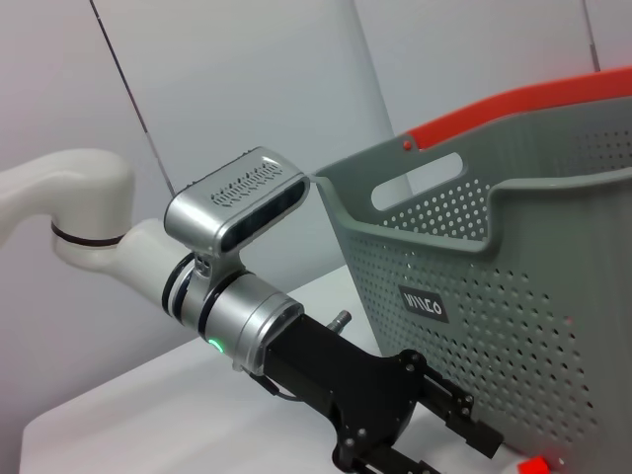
How far away does pixel (103, 323) sit from the point where this was shot?
~81.4 centimeters
How far away does pixel (415, 321) sit from the point where this was shot?
~44.1 centimeters
How far away does pixel (37, 245) sit from the point where this was shot?
~76.9 centimeters
How far away does pixel (521, 375) sit from the point where this was shot?
~35.0 centimeters
How far away does pixel (149, 259) sit from the point where this was shot?
~45.9 centimeters
How far away does pixel (134, 16) sit from the point where this was shot?
~78.3 centimeters
Compute the depth of pixel (70, 246) in camera coordinates.
~48.9 centimeters
what's the real distance pixel (70, 246) to pixel (134, 16)
~41.9 centimeters
